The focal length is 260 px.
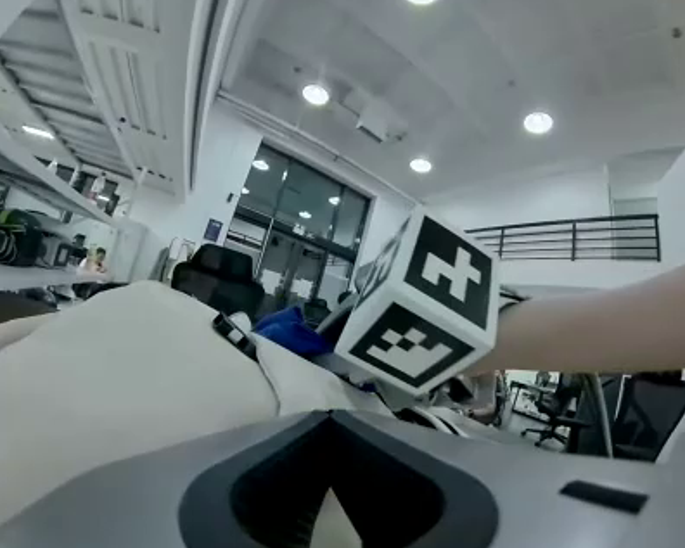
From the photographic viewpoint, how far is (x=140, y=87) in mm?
1931

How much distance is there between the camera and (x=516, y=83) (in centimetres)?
383.2

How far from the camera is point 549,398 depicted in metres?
2.583

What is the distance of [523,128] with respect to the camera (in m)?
4.638

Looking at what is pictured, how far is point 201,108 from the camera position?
2.306 meters

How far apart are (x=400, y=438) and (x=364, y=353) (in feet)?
0.215

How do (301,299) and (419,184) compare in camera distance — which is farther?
(419,184)

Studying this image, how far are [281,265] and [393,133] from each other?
13.987 feet

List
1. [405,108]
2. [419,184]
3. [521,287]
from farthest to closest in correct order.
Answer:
[419,184] > [405,108] > [521,287]

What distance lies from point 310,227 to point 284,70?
3729mm

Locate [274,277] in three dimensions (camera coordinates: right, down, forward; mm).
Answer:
(-1607, 74, 5978)

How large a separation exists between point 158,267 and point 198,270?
4.145m

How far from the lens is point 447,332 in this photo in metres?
0.120

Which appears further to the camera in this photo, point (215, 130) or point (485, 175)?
point (485, 175)

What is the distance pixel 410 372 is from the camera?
142 millimetres

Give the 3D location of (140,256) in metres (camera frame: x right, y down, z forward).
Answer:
(-3.864, -0.366, 4.199)

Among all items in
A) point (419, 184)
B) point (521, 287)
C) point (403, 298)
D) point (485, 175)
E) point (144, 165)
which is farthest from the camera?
point (419, 184)

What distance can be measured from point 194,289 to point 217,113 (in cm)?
557.4

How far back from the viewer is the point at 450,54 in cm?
379.2

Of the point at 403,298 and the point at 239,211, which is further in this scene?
the point at 239,211

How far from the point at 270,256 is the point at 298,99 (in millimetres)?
3865

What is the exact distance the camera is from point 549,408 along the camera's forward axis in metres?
2.399

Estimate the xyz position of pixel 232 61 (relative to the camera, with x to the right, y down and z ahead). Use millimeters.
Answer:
(-2037, -4138, 3966)
